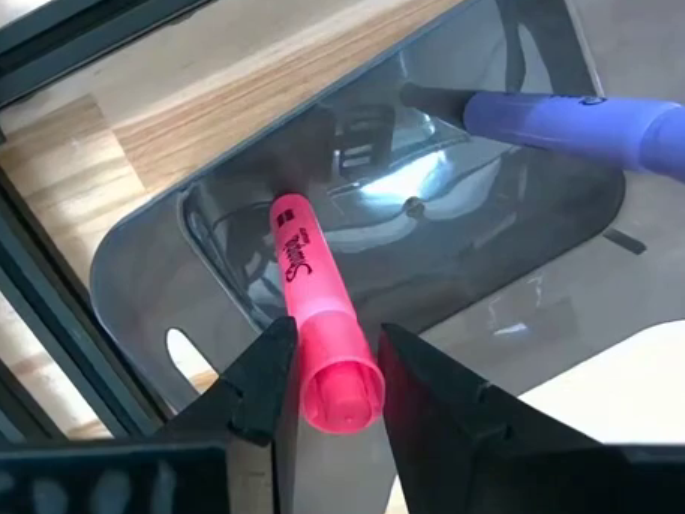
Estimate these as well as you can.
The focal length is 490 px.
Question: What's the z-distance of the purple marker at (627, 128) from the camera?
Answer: Roughly 11.8 centimetres from the viewpoint.

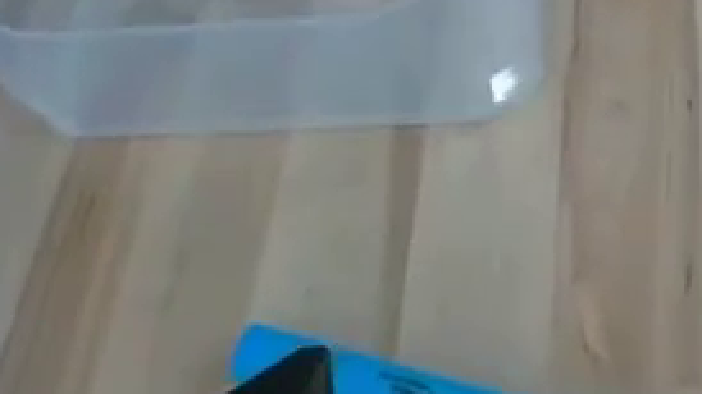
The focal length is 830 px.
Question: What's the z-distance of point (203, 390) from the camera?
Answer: Roughly 24.8 centimetres from the viewpoint.

